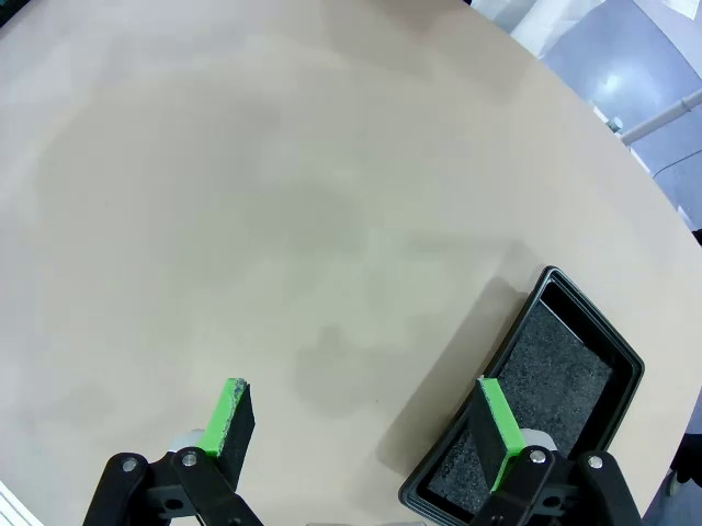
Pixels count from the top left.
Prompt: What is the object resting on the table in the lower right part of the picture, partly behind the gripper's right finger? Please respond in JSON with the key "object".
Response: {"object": "tray"}

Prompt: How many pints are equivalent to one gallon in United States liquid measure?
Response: One United States liquid gallon is equivalent to eight pints.

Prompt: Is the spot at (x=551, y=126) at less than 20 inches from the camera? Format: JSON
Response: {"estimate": true}

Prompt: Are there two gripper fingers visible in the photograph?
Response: Yes, two gripper fingers are visible.

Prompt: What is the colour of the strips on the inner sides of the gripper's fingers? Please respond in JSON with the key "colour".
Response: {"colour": "green"}

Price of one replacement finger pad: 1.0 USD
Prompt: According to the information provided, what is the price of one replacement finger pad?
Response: The price of one replacement finger pad is 1.0 USD.

